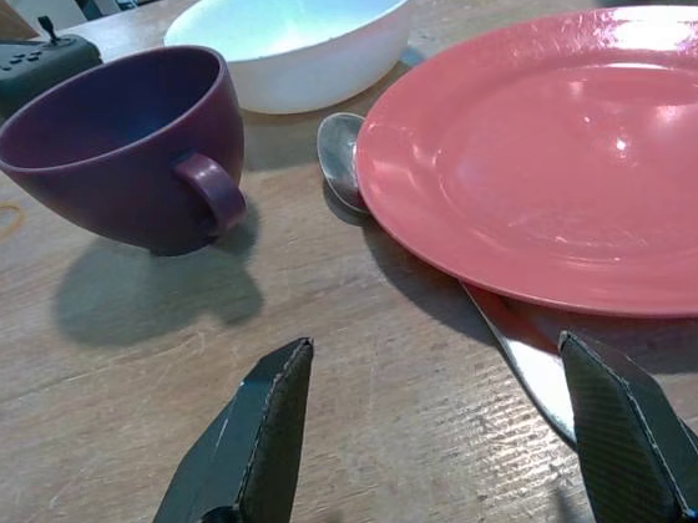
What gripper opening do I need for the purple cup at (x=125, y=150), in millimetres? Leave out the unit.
85
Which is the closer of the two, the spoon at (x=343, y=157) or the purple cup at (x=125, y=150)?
purple cup
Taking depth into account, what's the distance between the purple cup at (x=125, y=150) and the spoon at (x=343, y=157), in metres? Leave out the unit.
0.095
